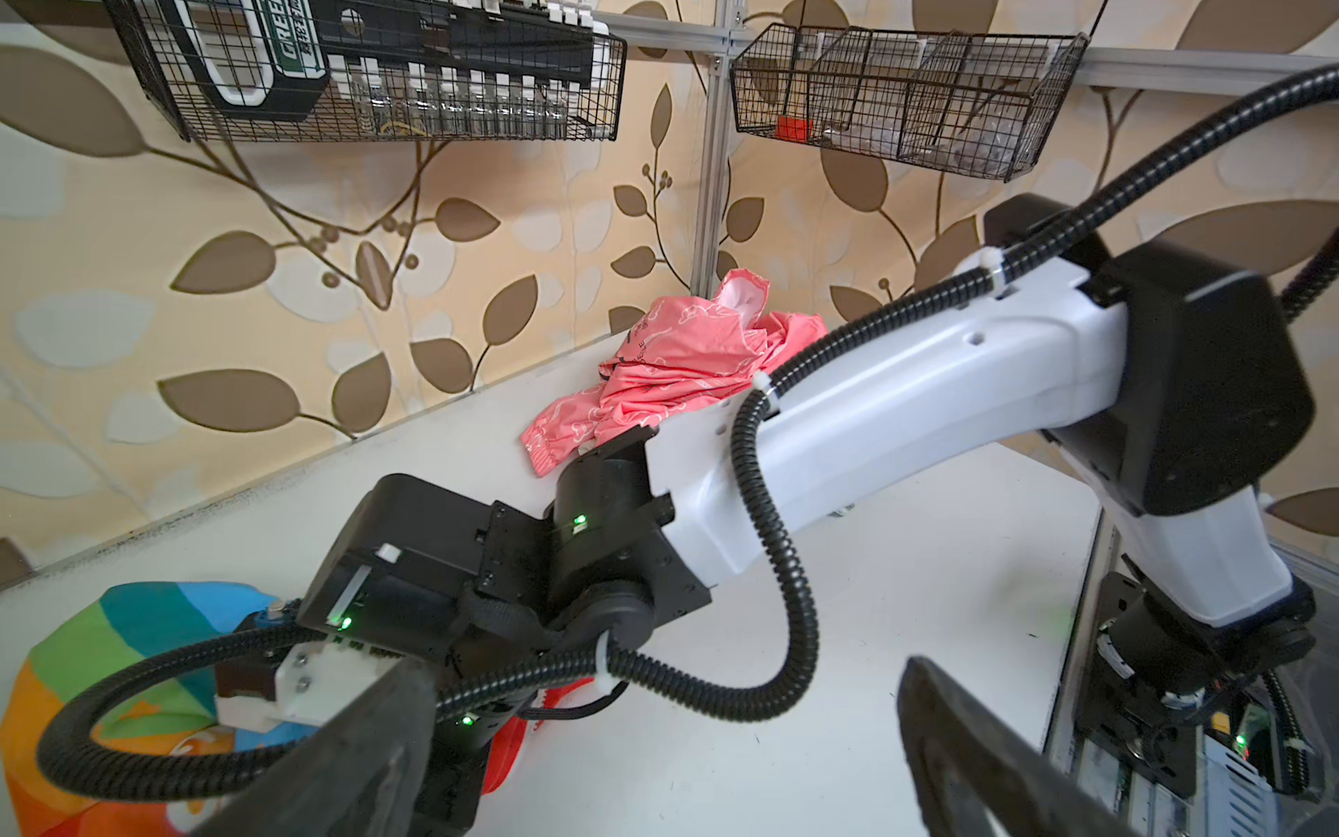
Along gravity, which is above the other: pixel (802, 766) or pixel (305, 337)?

Pixel (305, 337) is higher.

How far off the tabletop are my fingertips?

I'd estimate 28.9 cm.

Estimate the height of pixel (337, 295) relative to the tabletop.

It's 15.4 cm up.

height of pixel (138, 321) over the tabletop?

It's 17.1 cm up.

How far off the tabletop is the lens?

It's 38.6 cm up.

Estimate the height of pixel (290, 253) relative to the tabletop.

It's 20.2 cm up.

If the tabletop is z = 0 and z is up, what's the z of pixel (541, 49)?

Its height is 37.4 cm.

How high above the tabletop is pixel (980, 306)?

It's 31.9 cm up.

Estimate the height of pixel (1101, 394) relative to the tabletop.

It's 29.9 cm up.

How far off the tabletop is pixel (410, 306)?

Its height is 12.3 cm.

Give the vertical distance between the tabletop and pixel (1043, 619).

Its height is 0.0 cm.

